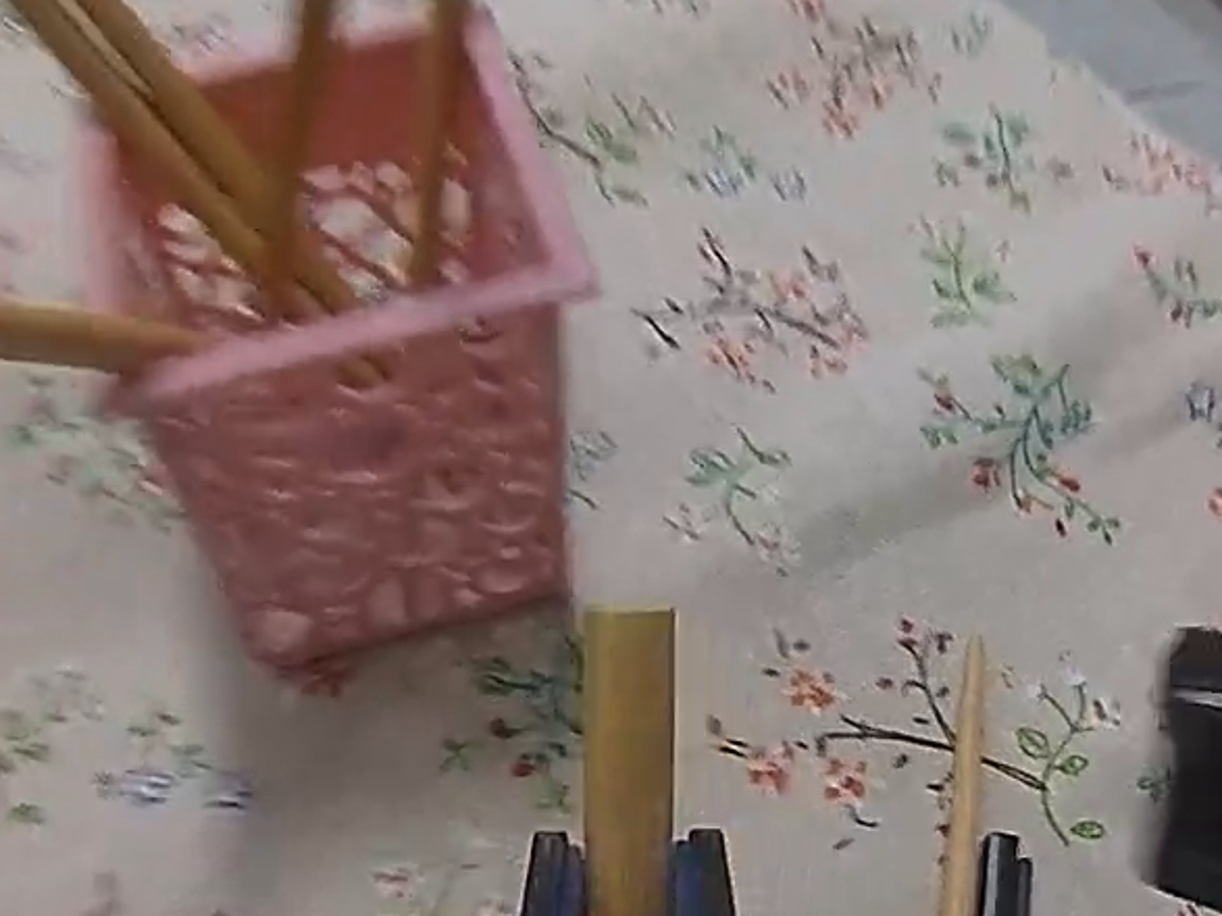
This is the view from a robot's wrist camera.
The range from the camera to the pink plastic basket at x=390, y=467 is 215 mm.
